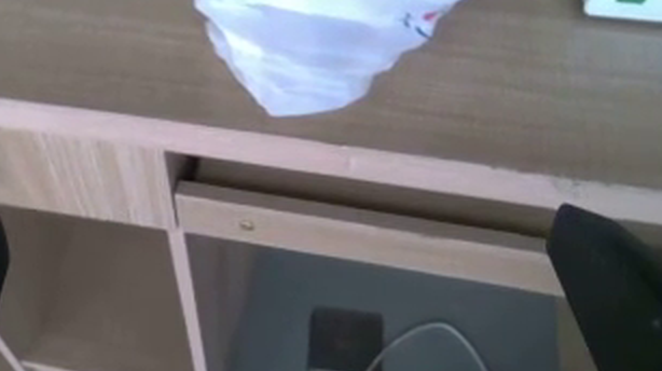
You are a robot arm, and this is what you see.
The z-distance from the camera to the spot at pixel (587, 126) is 47.4 centimeters.
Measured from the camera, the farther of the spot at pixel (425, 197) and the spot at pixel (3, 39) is the spot at pixel (425, 197).
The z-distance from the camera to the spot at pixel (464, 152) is 45.1 centimeters.
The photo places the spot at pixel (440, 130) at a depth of 45.9 centimeters.
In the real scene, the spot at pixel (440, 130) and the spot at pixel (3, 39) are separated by 30.3 centimeters, point to point.
